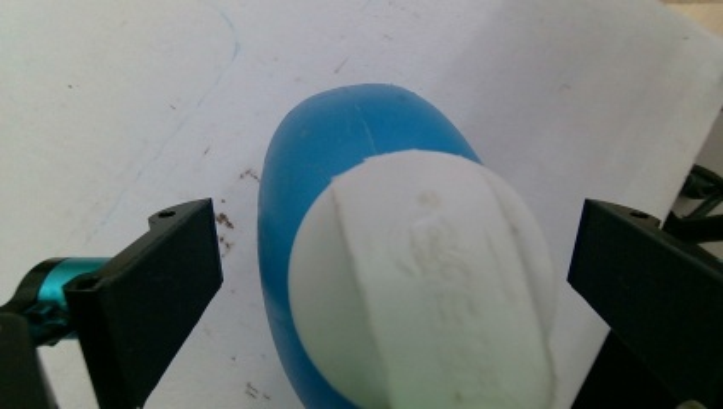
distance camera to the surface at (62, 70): 0.248 meters
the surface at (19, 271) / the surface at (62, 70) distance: 0.134 meters
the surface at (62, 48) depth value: 0.251 meters
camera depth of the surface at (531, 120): 0.251 meters
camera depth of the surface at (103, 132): 0.241 meters
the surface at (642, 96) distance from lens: 0.258 meters
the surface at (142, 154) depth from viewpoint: 0.239 meters
